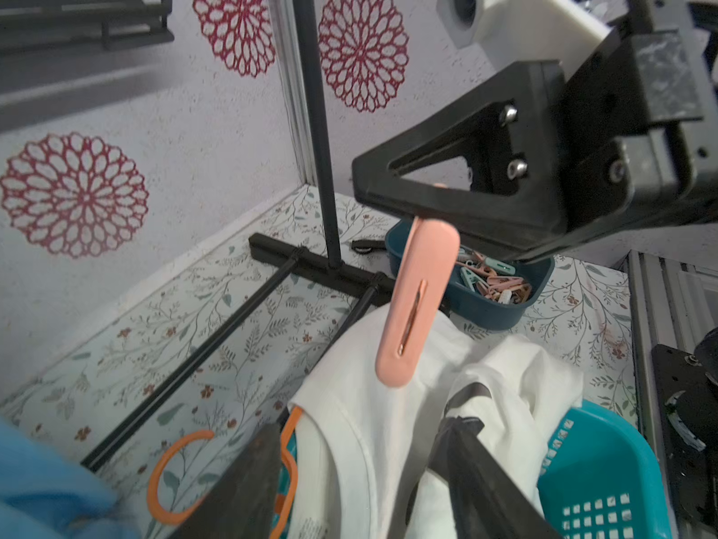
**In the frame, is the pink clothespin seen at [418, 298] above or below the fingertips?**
above

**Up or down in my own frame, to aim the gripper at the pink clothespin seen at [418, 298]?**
up

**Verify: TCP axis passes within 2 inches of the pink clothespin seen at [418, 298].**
yes

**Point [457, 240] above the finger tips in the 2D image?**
yes

